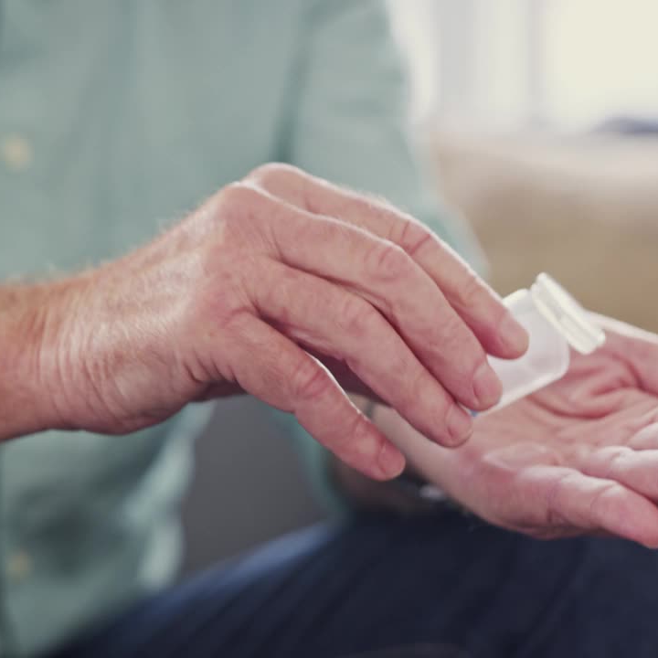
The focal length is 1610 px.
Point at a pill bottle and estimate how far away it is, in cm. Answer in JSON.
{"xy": [545, 337], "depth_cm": 55.4}
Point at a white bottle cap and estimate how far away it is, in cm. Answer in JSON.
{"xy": [566, 315], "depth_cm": 55.0}
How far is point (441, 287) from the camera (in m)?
0.51
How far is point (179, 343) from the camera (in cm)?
50.2
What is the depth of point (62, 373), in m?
0.54
